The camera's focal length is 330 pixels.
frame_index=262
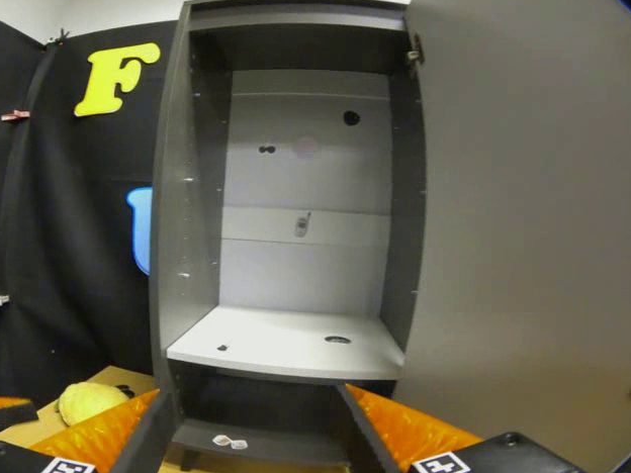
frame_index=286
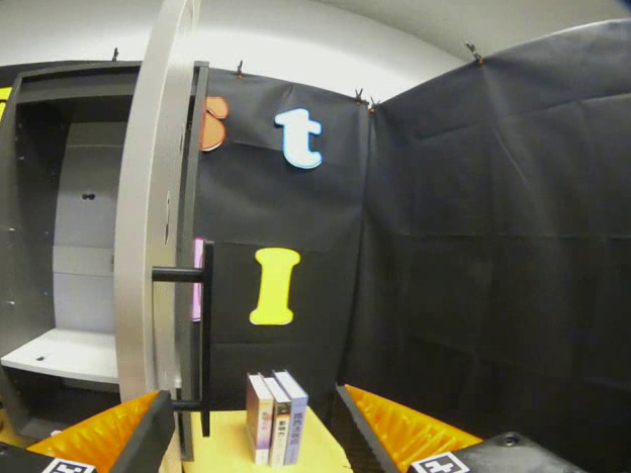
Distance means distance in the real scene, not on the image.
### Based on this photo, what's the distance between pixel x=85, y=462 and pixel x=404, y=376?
1017 mm

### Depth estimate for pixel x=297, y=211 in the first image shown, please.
652 mm

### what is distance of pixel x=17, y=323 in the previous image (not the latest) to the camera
668 mm

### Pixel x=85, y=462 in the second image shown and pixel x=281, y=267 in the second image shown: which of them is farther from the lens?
Pixel x=281, y=267 in the second image shown

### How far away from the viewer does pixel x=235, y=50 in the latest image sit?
1204 mm

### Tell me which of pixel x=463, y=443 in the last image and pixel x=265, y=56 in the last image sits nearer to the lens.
Pixel x=463, y=443 in the last image

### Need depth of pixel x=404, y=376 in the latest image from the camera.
915 mm

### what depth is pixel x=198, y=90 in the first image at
455 mm

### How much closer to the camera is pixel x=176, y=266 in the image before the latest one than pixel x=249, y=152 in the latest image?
613 mm

